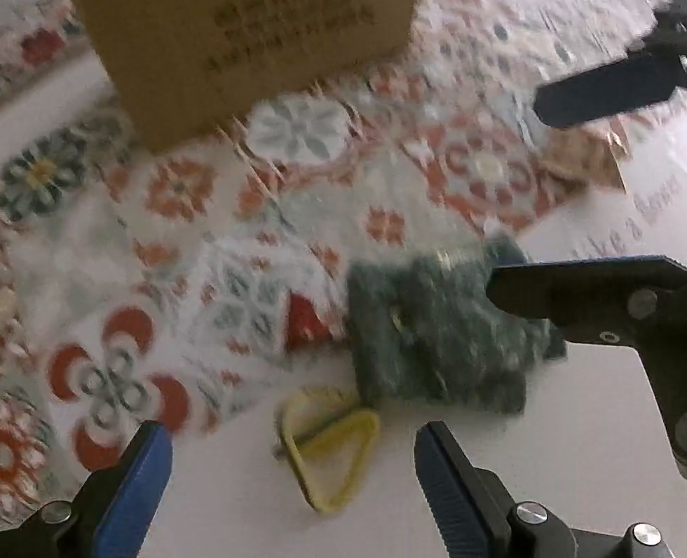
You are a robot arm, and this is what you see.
distance between the folded dark green cloth seen at (439, 325) and the spot at pixel (500, 200)	12.5 cm
